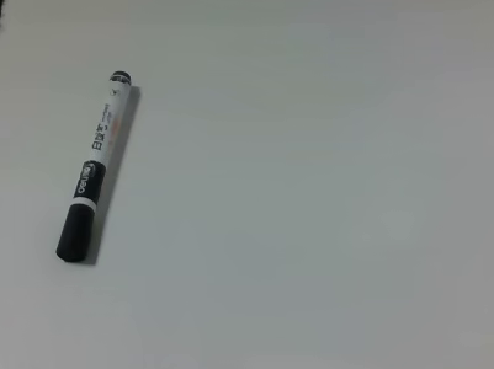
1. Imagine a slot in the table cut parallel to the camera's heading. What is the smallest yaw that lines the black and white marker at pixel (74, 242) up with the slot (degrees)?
5
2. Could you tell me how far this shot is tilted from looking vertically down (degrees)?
37
